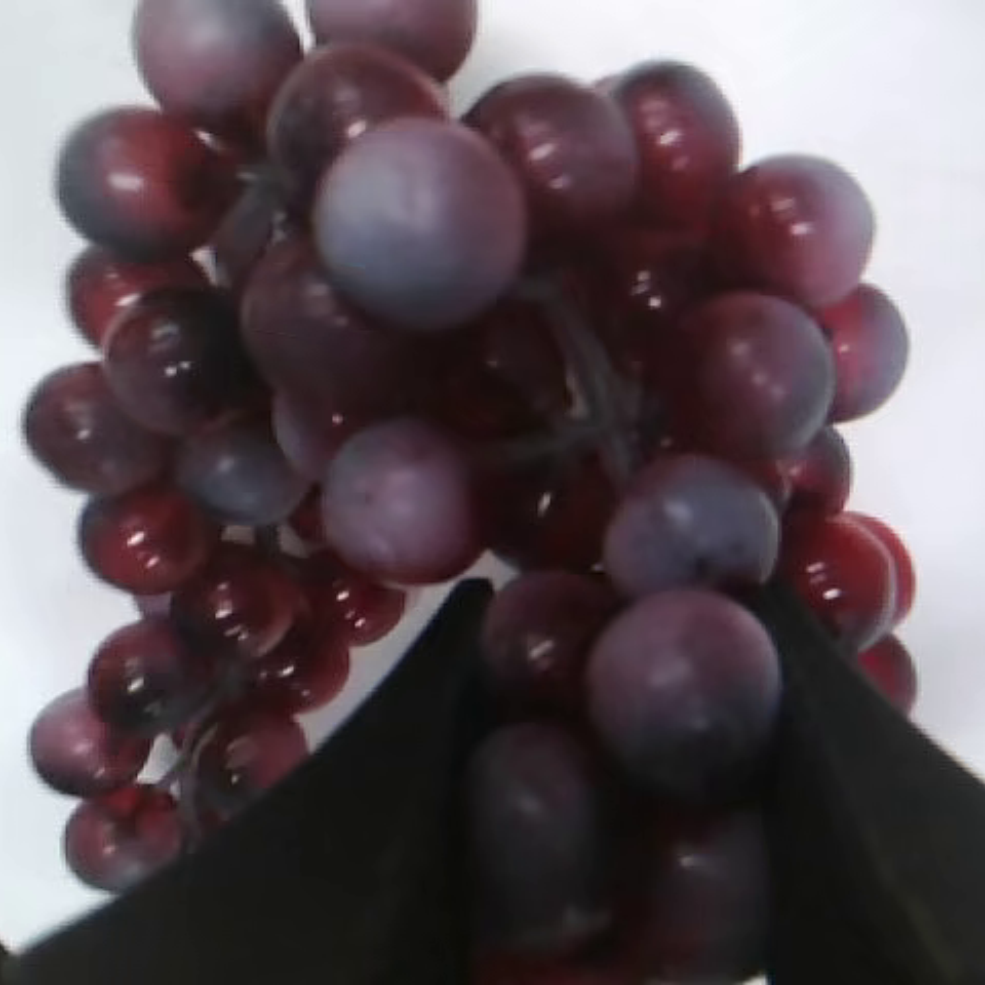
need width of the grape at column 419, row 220 18 mm
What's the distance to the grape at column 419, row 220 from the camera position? 89 mm
